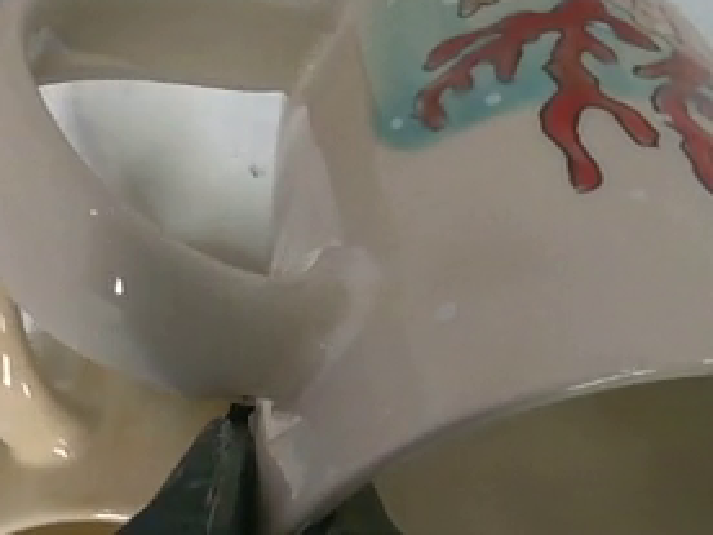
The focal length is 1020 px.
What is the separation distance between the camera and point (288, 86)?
16.3 cm

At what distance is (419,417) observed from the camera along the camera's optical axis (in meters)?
0.097

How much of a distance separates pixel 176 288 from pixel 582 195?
0.045m

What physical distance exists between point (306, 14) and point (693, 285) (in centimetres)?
8.4

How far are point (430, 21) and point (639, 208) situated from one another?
52 mm

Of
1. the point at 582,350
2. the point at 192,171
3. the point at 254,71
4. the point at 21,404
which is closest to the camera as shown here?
the point at 582,350

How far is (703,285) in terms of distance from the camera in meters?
0.099

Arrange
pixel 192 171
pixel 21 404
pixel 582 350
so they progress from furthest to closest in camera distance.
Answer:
pixel 192 171
pixel 21 404
pixel 582 350

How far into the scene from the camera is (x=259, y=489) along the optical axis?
4.66 inches

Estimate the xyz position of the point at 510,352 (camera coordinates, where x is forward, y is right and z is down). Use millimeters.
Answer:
(97, 15, 8)

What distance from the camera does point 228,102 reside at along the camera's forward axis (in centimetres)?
23.7

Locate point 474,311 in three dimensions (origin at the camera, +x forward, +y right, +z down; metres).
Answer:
(0.103, 0.012, 0.005)

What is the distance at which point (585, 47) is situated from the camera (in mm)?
134

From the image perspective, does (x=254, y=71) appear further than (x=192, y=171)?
No

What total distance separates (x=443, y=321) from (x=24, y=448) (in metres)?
0.125

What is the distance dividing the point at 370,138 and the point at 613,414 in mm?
70

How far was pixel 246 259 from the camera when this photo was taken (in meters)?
0.265

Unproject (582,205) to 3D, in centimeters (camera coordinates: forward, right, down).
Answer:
(11.0, 2.4, -0.6)

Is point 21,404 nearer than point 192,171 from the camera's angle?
Yes

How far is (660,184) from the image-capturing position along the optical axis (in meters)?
0.111

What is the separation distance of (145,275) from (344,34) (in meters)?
0.064

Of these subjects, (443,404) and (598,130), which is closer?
(443,404)

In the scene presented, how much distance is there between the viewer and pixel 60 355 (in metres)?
0.202
